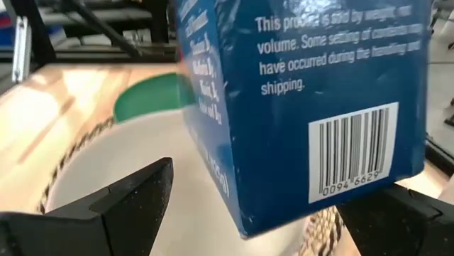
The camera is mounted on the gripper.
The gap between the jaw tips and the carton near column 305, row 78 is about 6.2 centimeters.
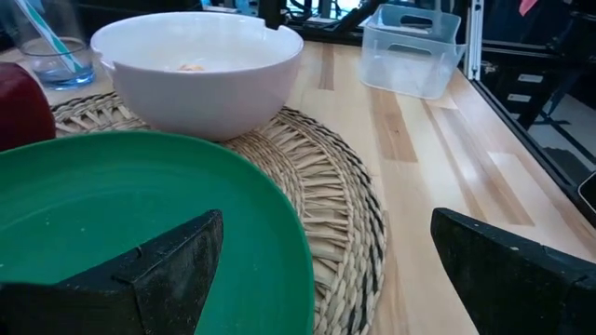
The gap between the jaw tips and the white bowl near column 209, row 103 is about 16.4 centimeters.
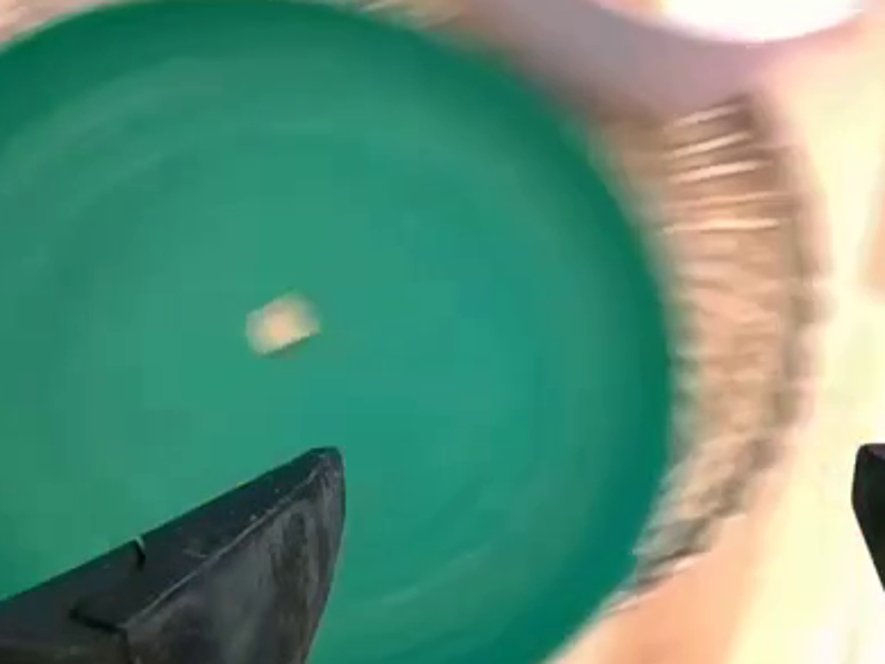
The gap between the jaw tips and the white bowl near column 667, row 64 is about 21.7 centimeters.
